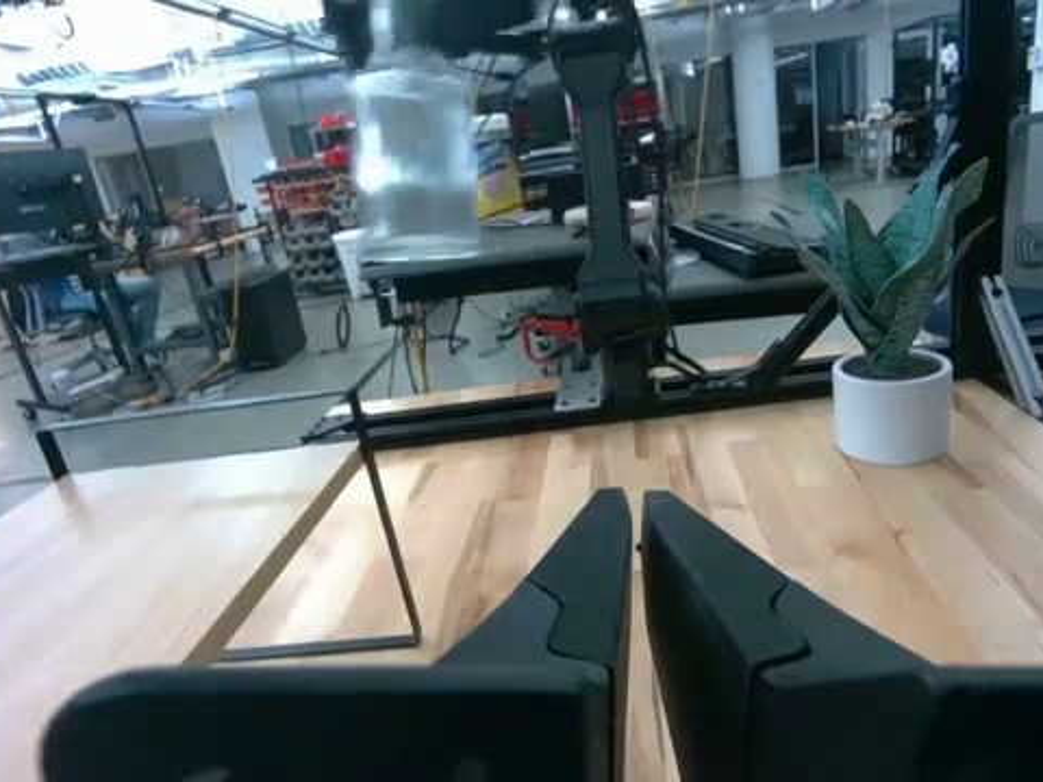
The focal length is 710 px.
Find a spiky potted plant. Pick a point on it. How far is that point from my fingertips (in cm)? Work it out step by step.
Where the fingertips would meet: pixel (636, 521), depth ≈ 11.0 cm
Spiky potted plant: pixel (885, 270), depth ≈ 56.7 cm
Ahead = object depth - fingertip depth = 56.7 - 11.0 = 45.7 cm
Right of the fingertips ≈ 24.4 cm
Down from the fingertips ≈ -12.2 cm
Distance = √(ahead² + right² + down²) = √(45.7² + 24.4² + (-12.2)²) = 53.2 cm
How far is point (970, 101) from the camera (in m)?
0.600
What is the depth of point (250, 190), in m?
3.933
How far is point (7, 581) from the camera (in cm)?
31.5
